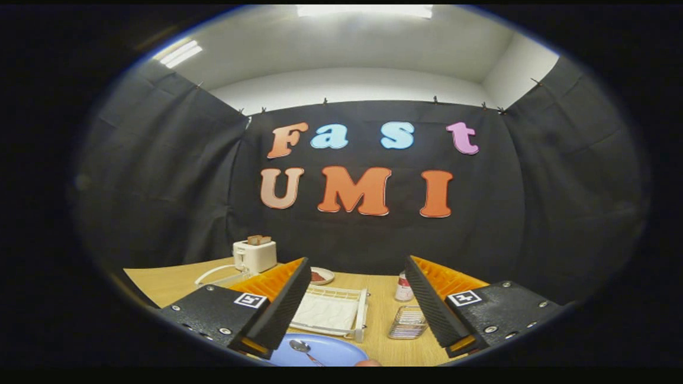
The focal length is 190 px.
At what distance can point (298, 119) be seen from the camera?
111.4cm

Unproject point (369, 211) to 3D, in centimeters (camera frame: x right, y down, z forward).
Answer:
(12.8, 11.9, 87.1)

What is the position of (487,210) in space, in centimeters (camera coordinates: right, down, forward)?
(68.8, 11.3, 72.1)

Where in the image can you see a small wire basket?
(408, 322)

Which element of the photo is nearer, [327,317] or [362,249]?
[327,317]

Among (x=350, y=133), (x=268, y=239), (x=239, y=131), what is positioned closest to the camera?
(x=268, y=239)

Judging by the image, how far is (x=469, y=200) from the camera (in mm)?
762

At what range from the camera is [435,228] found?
0.778 metres

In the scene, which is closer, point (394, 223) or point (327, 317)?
point (327, 317)

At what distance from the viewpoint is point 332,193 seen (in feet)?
3.065

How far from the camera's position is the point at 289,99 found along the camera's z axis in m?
1.247

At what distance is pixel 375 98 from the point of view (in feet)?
3.541

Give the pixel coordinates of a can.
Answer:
(403, 288)

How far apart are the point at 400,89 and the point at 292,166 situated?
103.2 cm

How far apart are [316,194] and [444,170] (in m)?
0.650

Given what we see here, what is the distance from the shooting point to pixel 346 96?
1136 mm

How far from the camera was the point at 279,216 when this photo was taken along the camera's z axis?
0.983 metres

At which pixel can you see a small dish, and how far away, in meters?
[324,274], 0.704 meters

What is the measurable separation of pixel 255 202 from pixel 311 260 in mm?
535

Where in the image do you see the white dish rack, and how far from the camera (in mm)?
(333,312), 377 mm

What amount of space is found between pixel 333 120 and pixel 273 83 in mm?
1094

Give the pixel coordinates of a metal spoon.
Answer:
(305, 349)

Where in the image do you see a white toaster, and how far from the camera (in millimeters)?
(256, 255), 647 millimeters
